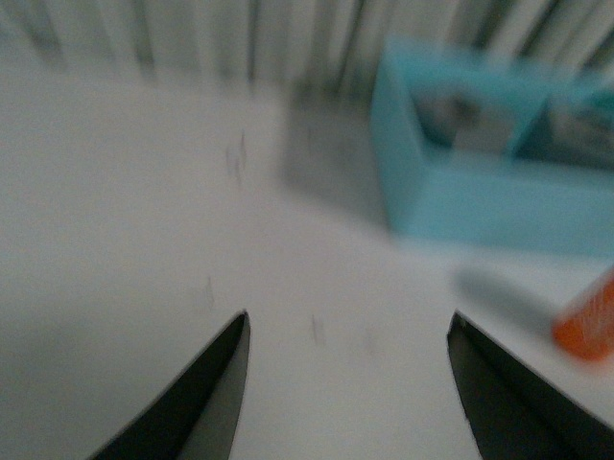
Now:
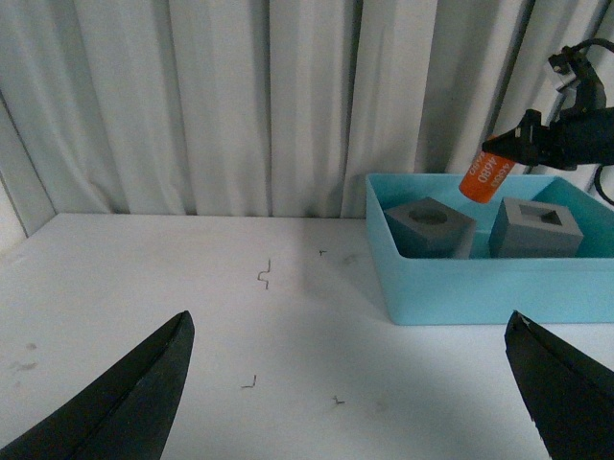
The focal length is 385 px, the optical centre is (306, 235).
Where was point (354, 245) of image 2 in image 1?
[352, 132]
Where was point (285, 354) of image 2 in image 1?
[255, 257]
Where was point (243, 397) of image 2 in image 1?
[195, 308]
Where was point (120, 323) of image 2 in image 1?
[35, 195]
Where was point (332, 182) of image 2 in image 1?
[335, 45]
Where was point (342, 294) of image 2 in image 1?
[334, 190]
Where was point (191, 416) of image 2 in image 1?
[122, 327]
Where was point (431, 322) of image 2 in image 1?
[439, 237]
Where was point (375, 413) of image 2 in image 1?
[363, 343]
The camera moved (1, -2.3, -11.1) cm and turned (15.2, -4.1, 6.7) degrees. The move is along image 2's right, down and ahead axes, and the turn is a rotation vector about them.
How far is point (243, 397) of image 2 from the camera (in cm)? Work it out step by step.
Match in image 1: (195, 308)
Lens distortion: small
Without the rotation = (195, 308) rotated by (-15.2, 4.1, -6.7) degrees = (231, 432)
Shift in y = 432 − 397 = 35 px
Pixels from centre = 432 − 235 = 197 px
Depth = (focal length × move down − pixels from centre × move ahead) / shift = (385 × (-2.3) − 197 × (-11.1)) / 35 = (-885.5 − (-2186.7)) / 35 = 1301.2 / 35 = 37.2 cm
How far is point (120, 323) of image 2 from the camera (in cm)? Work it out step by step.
Match in image 1: (35, 195)
Lens distortion: small
Without the rotation = (35, 195) rotated by (-15.2, 4.1, -6.7) degrees = (73, 327)
Shift in x = 73 − 120 = -47 px
Pixels from centre = 73 − 306 = -233 px
Depth = (focal length × move right − pixels from centre × move ahead) / shift = (385 × 1 − (-233) × (-11.1)) / (-47) = (385 − 2586.3) / (-47) = -2201.3 / (-47) = 46.8 cm
